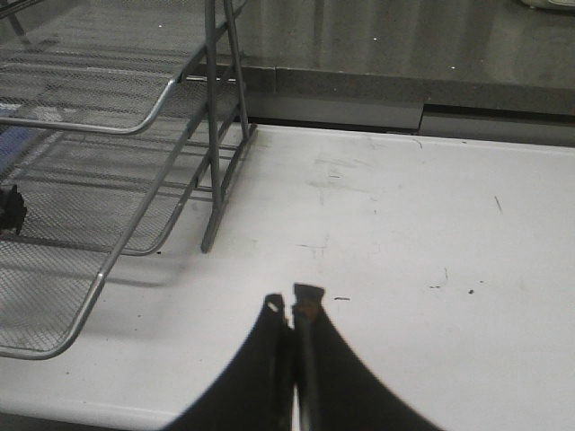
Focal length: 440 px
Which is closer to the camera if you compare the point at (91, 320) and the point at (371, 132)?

The point at (91, 320)

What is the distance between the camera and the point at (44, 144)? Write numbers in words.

Sixty-three centimetres

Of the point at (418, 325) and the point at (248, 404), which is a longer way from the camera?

The point at (418, 325)

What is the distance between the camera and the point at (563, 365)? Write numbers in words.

Thirty-eight centimetres

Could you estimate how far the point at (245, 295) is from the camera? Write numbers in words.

Forty-three centimetres

